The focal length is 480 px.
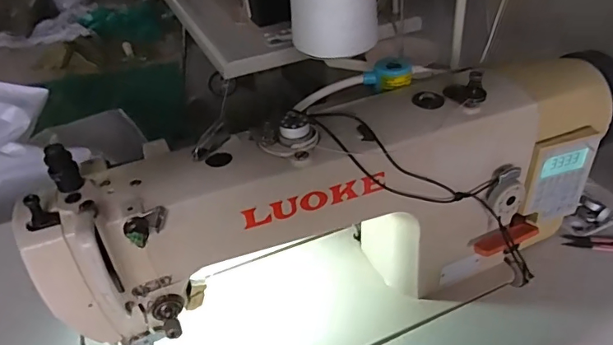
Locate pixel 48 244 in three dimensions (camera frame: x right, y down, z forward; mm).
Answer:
(-178, 51, 353)

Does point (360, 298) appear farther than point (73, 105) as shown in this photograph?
No

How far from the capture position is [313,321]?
0.53 m

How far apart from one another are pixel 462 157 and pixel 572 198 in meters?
0.18

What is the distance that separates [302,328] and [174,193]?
0.767ft

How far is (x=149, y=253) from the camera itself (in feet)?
1.23

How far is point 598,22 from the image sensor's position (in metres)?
0.94

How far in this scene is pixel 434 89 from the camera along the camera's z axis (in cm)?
48.7

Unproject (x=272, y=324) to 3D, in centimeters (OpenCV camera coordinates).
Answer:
(-3.7, 16.9, 53.6)

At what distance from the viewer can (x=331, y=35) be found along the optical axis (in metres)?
0.88

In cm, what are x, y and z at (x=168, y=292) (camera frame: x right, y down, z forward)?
(-11.2, 9.9, 40.4)

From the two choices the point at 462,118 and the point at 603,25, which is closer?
the point at 462,118

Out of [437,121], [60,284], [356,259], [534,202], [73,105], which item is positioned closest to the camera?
[60,284]

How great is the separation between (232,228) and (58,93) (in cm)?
248.6

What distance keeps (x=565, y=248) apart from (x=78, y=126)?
152.9 cm

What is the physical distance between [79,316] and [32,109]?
1.15m

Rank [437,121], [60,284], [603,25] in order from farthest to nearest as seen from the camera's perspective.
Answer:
[603,25] > [437,121] > [60,284]

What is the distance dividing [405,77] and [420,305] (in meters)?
0.25

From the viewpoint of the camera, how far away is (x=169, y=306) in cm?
40.8

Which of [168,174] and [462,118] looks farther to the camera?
[462,118]

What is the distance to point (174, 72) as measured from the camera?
2.65 m

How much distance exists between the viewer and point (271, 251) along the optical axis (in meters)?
0.61

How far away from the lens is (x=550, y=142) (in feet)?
1.57
